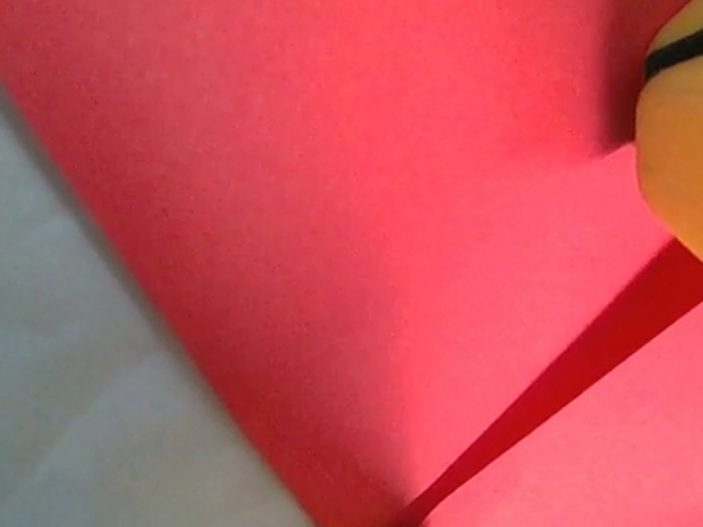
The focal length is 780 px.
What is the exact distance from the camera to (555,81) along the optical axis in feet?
0.263

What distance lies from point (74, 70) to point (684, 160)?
2.25 inches

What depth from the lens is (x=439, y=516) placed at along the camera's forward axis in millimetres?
95

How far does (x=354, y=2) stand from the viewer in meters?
0.065

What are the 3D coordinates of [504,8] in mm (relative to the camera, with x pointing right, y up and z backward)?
(14, 24, -73)

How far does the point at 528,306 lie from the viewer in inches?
3.56

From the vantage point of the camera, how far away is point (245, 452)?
0.075 metres

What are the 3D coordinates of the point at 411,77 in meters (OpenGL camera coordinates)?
(0.006, 0.017, -0.070)

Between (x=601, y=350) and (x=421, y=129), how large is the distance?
1.82 inches

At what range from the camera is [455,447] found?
0.092m

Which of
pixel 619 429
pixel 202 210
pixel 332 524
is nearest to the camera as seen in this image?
pixel 202 210

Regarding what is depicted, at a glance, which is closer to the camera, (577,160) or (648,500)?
(577,160)

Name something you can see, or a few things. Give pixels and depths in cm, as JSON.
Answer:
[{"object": "paper", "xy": [384, 111], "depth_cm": 7.0}]

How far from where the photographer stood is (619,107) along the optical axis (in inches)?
3.41

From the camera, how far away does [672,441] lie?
0.122m

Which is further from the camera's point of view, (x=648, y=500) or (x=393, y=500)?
(x=648, y=500)

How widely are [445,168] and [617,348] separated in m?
0.044
